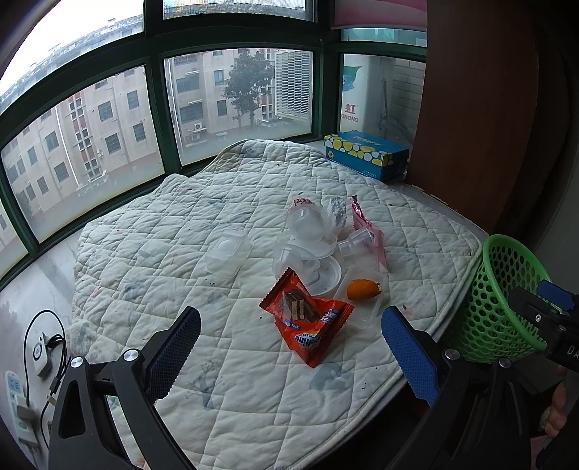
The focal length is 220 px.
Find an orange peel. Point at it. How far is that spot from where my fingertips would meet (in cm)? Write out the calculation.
Where the fingertips would meet: at (288, 303), depth ≈ 13.1 cm
Orange peel: at (363, 289), depth ≈ 27.4 cm
Forward = object depth - fingertip depth = 27.4 - 13.1 = 14.3 cm
Right of the fingertips ≈ 9.7 cm
Down from the fingertips ≈ 2.2 cm
Total distance = √(forward² + right² + down²) = √(14.3² + 9.7² + 2.2²) = 17.4 cm
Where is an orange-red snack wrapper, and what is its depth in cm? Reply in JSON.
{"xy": [306, 322], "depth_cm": 24.4}
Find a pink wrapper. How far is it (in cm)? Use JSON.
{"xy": [377, 243], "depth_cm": 31.6}
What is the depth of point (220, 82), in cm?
54.7
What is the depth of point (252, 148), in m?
0.670
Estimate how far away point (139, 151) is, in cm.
52.5
